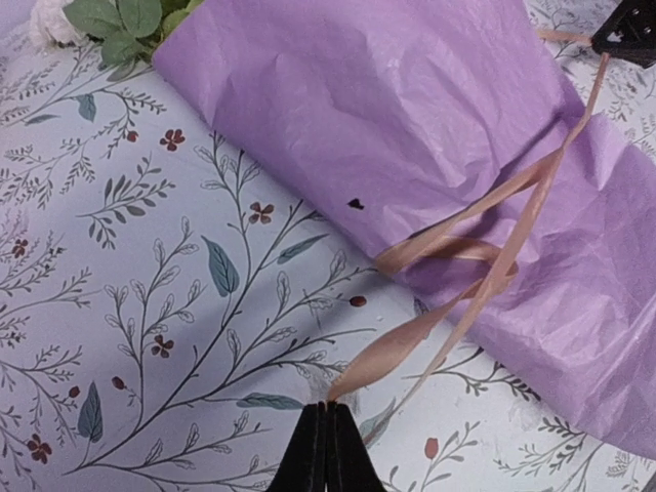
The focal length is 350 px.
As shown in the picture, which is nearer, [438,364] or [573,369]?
[573,369]

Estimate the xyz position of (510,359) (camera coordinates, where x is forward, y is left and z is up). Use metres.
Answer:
(0.138, -0.085, -0.054)

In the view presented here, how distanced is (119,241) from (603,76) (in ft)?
1.49

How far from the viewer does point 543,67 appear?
15.5cm

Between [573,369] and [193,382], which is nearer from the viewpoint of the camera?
[573,369]

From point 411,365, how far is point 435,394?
20mm

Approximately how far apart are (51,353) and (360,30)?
0.762 ft

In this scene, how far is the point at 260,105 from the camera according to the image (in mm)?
164

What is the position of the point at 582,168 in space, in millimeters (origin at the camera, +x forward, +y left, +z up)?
(152, -140, 40)

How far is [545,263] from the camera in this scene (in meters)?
0.14

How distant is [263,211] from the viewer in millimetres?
185

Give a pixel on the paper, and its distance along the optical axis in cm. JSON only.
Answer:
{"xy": [410, 103], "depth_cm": 14.0}

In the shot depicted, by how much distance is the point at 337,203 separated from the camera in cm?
15.3

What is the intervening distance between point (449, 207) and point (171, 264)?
14.0 centimetres

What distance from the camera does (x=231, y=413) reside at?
14.9cm

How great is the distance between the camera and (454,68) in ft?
0.47

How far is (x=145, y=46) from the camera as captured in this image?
0.630ft
